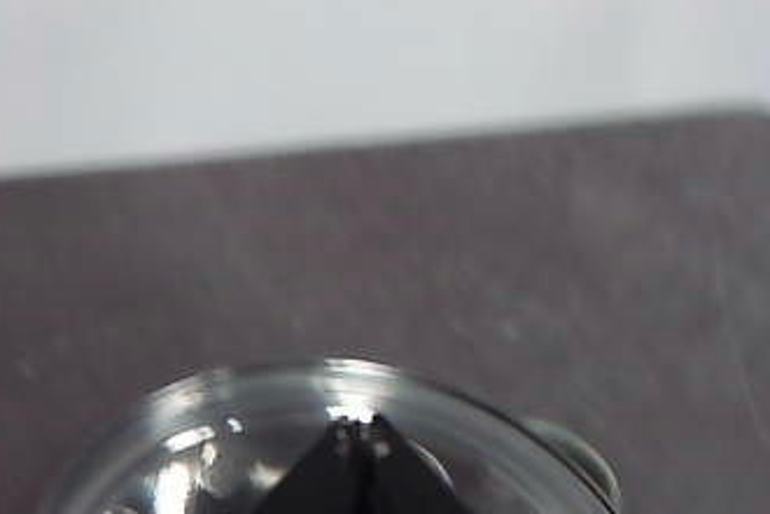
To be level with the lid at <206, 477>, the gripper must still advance 266 mm.
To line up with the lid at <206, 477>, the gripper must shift left.
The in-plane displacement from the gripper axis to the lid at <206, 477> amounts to 65 mm to the left and 179 mm down.
